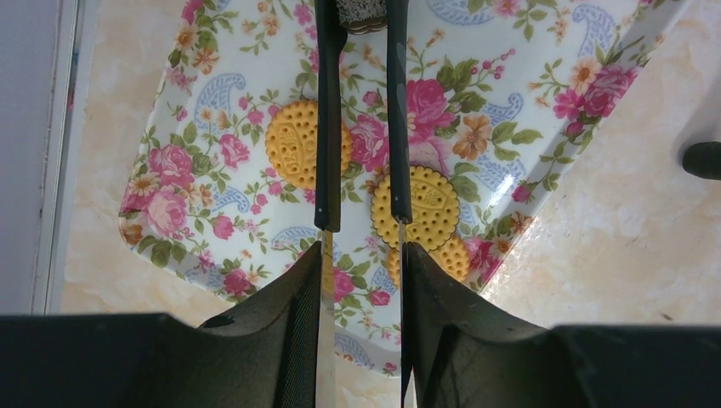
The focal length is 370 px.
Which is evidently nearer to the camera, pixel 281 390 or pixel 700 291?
pixel 281 390

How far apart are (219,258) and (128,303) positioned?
0.276 feet

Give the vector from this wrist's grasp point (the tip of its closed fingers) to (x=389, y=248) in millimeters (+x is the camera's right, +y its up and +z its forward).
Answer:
(14, -8, 76)

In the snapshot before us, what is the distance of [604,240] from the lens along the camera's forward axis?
0.220m

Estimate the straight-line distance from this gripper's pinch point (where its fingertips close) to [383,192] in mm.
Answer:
64

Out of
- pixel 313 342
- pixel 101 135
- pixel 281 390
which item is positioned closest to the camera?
pixel 281 390

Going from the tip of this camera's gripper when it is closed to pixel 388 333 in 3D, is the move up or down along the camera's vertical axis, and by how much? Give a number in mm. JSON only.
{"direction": "down", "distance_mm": 68}

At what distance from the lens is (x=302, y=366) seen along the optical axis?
85 millimetres

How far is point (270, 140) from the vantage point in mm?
201

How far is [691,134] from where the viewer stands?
198 mm

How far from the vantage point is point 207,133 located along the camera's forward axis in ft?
0.703

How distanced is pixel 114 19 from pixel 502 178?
9.24 inches

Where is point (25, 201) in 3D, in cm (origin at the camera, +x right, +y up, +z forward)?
(-24.1, 0.2, 25.7)

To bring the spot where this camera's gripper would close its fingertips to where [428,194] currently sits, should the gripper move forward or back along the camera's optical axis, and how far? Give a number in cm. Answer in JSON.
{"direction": "forward", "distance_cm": 5.3}

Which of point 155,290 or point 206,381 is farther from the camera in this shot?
point 155,290

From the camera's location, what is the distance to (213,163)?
21.9 centimetres

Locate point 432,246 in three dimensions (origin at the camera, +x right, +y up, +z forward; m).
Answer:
(0.036, -0.024, 0.204)

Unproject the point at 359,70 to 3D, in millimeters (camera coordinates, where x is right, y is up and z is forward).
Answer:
(-4, 72, 197)

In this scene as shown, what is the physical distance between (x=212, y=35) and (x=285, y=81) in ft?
0.151

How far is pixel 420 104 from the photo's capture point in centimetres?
20.0

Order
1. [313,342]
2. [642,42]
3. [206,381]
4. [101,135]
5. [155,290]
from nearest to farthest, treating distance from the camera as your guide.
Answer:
[206,381] → [313,342] → [642,42] → [101,135] → [155,290]

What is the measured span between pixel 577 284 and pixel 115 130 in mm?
301

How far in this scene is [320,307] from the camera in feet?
0.384

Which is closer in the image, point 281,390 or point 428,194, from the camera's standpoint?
point 281,390

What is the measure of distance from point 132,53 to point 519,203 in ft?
0.771

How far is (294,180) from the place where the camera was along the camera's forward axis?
0.206 metres

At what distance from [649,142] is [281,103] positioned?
0.673 feet
